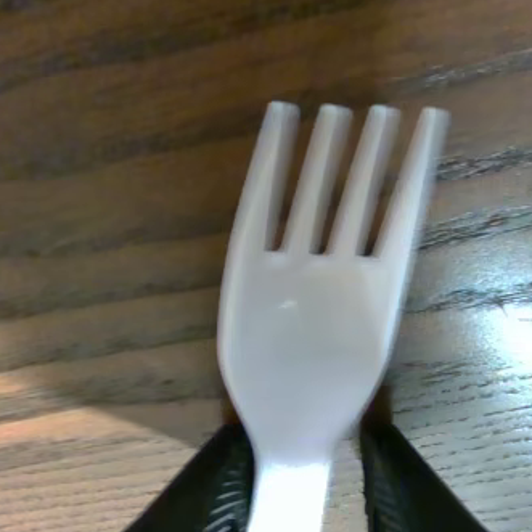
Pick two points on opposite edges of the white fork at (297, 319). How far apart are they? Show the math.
Real size ≈ 2.6 cm
Endpoints: (221, 300), (391, 343)
Size in pixels = √((391 − 221)² + (343 − 300)²) = 175 px
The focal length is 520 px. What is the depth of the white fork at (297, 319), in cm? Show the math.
Distance from the camera = focal length × real size / size in pixels = 520 × 2.6 / 175 = 7.7 cm
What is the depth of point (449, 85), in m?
0.07
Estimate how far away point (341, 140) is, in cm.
6.7
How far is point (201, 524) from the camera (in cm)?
6.3
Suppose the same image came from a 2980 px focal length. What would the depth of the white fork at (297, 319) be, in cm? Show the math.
Distance from the camera = focal length × real size / size in pixels = 2980 × 2.6 / 175 = 44.3 cm
